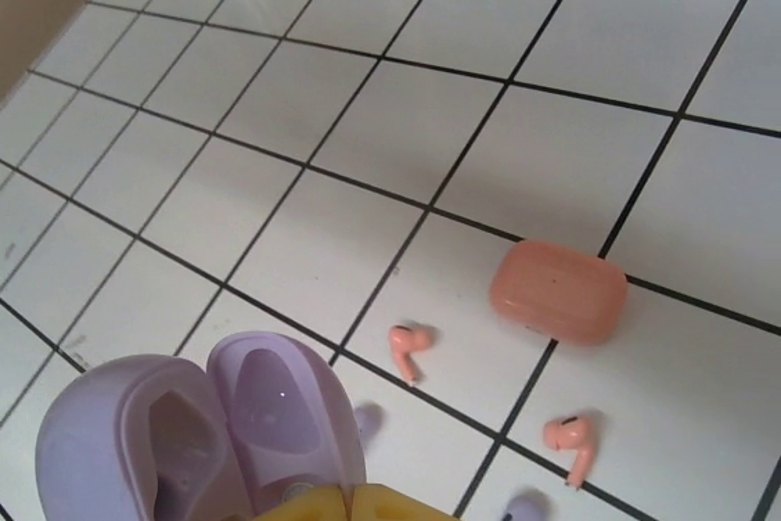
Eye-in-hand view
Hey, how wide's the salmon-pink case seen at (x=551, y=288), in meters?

0.059 meters

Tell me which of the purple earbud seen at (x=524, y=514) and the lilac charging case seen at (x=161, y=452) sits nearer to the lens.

the lilac charging case

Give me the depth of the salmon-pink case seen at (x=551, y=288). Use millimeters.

259 millimeters

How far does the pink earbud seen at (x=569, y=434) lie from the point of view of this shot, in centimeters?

23.9 centimeters

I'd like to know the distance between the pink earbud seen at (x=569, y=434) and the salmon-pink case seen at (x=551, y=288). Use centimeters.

6.8 centimeters

